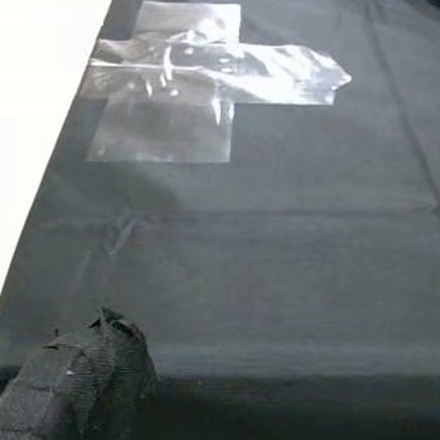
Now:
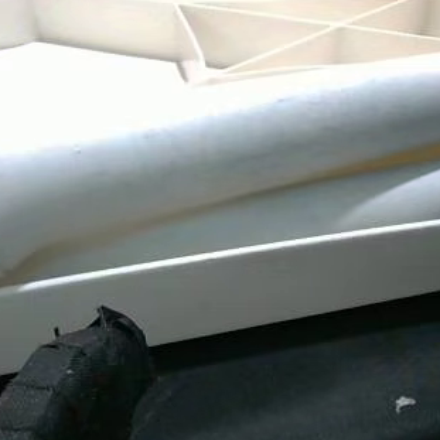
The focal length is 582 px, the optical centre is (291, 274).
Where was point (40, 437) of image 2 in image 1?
on the gripper
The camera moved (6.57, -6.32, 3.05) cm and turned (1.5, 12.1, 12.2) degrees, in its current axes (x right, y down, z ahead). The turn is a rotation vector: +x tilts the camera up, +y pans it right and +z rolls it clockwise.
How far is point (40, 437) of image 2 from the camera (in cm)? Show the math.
Same point in image 1: it moves with the camera, so can't triangulate
Depth by eye ≈ 6.5 cm
